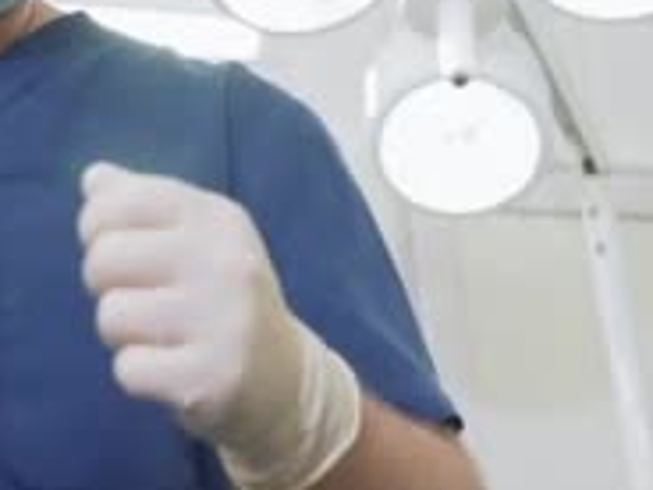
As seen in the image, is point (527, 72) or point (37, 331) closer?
point (37, 331)

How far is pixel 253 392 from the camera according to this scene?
56 cm

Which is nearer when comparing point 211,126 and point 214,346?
point 214,346

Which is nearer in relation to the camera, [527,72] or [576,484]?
[527,72]

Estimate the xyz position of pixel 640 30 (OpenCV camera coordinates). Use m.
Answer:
(0.47, -0.32, 2.42)

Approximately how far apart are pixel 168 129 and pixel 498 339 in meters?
1.46

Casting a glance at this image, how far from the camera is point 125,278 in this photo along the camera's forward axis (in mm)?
541

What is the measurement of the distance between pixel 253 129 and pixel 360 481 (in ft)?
0.77

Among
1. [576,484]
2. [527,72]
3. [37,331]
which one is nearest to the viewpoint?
[37,331]

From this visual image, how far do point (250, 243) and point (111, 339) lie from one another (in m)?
0.06

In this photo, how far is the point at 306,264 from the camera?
742 millimetres

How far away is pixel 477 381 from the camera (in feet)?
7.12

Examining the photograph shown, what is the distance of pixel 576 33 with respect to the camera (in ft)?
7.85

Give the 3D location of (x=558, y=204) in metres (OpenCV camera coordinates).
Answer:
(0.32, -0.06, 2.28)

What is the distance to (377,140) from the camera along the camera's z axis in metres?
1.49

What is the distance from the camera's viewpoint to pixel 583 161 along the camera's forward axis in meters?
1.58

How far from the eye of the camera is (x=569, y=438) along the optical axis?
2.19 meters

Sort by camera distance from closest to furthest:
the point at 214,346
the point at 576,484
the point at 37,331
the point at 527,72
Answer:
the point at 214,346
the point at 37,331
the point at 527,72
the point at 576,484

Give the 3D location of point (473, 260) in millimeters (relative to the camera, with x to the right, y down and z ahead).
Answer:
(199, 20, 2215)

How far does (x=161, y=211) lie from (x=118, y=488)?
0.17 meters

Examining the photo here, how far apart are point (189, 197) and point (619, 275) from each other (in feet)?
3.41

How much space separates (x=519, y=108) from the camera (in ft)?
4.85

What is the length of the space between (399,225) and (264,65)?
282 mm
